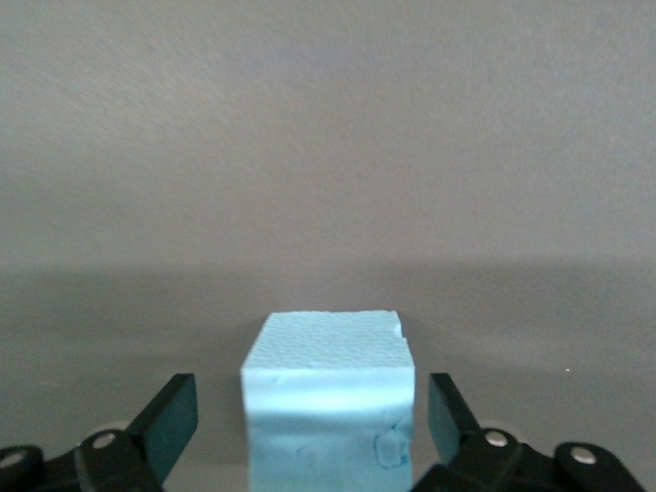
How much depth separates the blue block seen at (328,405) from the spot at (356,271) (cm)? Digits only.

5

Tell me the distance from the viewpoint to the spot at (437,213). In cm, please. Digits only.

18

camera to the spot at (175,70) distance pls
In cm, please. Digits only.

17

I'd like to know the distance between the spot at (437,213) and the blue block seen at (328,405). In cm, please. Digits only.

9

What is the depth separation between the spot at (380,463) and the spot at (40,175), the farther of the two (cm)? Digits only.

4

